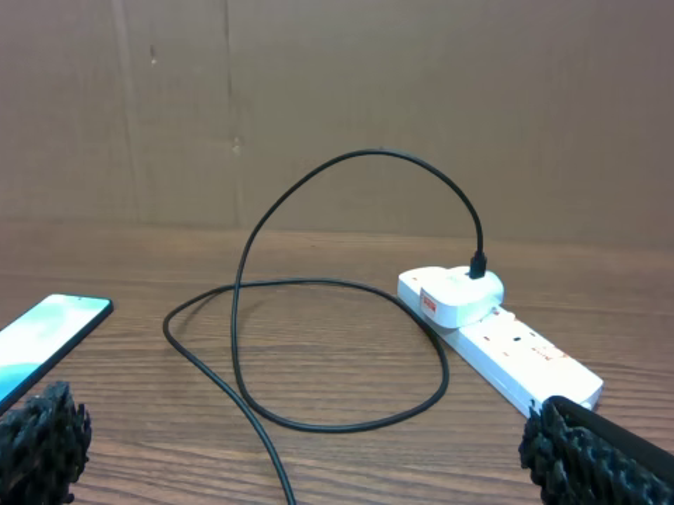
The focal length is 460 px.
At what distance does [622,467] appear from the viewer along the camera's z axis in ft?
0.238

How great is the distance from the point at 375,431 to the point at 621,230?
1.592 feet

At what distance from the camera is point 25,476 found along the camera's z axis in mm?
73

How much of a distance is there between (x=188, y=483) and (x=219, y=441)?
35mm

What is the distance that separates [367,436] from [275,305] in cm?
18.7

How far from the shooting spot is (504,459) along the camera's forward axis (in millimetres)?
308

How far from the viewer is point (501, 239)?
63.0 cm

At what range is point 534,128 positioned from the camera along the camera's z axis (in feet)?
1.880

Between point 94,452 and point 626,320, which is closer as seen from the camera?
point 94,452

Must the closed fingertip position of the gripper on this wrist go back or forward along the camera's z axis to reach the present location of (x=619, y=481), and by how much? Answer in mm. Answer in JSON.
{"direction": "back", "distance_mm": 22}

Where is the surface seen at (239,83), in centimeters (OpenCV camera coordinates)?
(-12.4, -21.4, 57.1)

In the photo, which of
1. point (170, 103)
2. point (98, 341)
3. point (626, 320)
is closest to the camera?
point (98, 341)

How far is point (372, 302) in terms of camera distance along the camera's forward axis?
48.0cm

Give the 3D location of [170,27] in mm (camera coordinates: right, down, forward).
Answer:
(-205, -278, 548)

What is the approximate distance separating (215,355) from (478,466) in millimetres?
225

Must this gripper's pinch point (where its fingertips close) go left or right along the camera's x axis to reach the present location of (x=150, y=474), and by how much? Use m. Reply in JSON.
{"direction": "left", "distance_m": 0.116}

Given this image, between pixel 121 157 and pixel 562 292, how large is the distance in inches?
23.02

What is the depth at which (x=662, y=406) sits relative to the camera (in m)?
0.357

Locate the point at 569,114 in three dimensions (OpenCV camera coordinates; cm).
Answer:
(28.2, -16.9, 56.4)

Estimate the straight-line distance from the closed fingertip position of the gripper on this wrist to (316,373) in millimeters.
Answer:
291

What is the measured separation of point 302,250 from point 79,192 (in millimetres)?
346

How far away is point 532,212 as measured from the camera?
0.618 meters

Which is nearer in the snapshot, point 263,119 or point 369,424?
point 369,424

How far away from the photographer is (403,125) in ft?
1.906

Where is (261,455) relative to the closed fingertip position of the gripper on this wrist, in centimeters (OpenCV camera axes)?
(-4.6, 10.2, 20.9)

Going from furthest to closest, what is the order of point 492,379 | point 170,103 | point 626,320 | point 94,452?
point 170,103, point 626,320, point 492,379, point 94,452

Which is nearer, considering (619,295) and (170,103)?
(619,295)
